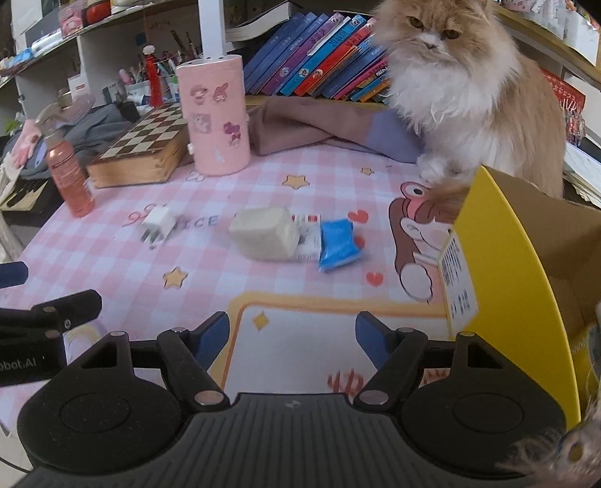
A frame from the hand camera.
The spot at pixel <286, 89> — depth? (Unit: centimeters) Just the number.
53.1

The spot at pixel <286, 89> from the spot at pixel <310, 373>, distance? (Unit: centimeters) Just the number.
54.8

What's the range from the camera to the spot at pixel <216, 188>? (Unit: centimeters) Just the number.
36.6

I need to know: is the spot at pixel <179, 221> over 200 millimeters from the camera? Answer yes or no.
yes

